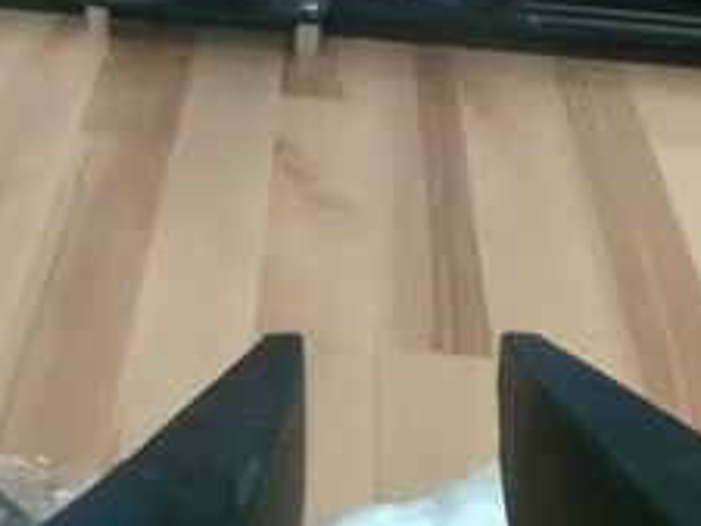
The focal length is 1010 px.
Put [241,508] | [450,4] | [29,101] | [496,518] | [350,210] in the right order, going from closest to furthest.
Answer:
1. [241,508]
2. [496,518]
3. [350,210]
4. [29,101]
5. [450,4]

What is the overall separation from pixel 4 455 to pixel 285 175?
171 millimetres

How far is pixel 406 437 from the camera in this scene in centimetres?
33.8

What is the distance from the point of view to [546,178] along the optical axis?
448mm

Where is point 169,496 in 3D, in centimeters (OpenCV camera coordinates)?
(-1.2, 1.6, 6.8)

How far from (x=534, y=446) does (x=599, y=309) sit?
308mm

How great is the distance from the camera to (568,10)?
52.5cm

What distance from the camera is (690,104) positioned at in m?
0.503

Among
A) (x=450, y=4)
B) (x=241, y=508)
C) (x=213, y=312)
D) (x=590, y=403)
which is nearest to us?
(x=241, y=508)

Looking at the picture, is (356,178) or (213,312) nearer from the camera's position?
(213,312)

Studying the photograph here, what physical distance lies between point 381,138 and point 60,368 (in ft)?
0.606

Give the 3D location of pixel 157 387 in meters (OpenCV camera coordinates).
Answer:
(-0.066, 0.042, 0.343)

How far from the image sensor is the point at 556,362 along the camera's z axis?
0.325 feet

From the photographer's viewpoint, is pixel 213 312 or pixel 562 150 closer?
pixel 213 312

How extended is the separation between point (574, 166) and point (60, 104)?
23.5cm

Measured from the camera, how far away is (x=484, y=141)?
46.5 centimetres

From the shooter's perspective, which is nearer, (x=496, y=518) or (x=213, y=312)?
(x=496, y=518)

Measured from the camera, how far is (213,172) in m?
0.429

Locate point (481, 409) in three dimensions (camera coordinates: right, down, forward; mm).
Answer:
(44, 50, 351)

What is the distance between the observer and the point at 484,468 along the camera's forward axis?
32.2cm

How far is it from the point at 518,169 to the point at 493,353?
11.3 centimetres

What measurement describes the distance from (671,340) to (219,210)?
0.601ft

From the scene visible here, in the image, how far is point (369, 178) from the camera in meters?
0.436
